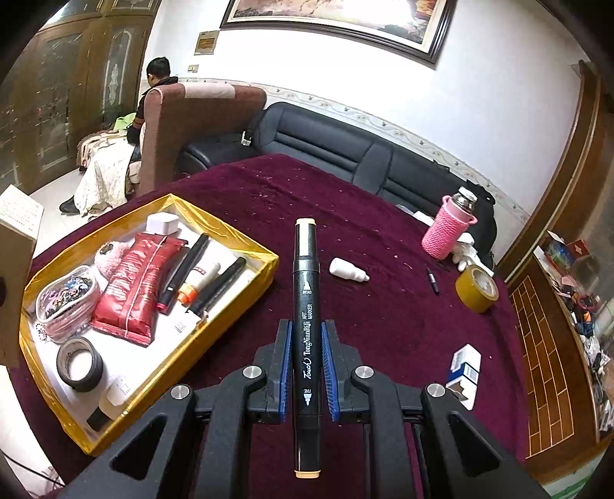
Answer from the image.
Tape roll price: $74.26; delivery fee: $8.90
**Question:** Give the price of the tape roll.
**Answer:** The tape roll costs $74.26.

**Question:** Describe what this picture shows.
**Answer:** A robot gripper is over a table with a dark purple cloth, where a gold-edged box of small items and several loose objects sit, with a black sofa and a seated person in the background.

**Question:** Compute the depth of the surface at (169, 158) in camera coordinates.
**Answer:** 1.179 m

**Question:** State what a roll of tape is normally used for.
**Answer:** Sticking or sealing things

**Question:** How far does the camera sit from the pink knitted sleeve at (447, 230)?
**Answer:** 0.475 m

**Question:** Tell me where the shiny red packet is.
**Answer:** The shiny red packet is in the gold-edged box, next to the clear container.

